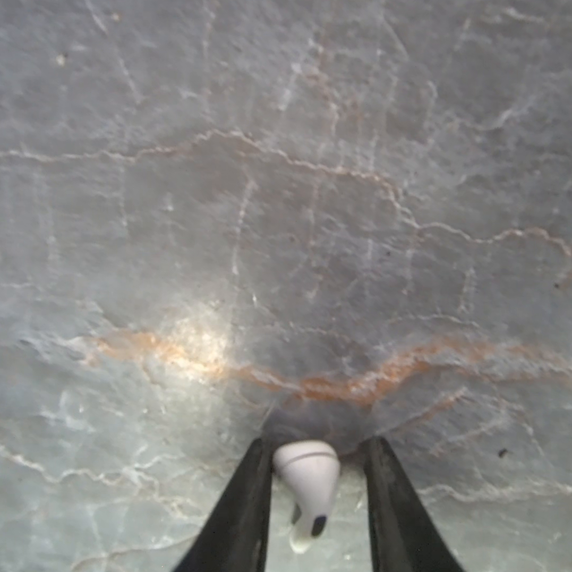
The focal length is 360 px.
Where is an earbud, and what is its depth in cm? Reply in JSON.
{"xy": [307, 467], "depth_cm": 9.2}
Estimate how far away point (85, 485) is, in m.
0.100
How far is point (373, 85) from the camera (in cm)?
8.0
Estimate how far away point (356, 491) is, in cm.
9.9
